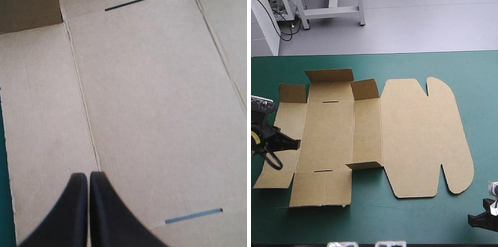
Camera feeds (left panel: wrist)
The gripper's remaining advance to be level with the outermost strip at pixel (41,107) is 236 millimetres.
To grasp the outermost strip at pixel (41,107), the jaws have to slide left.
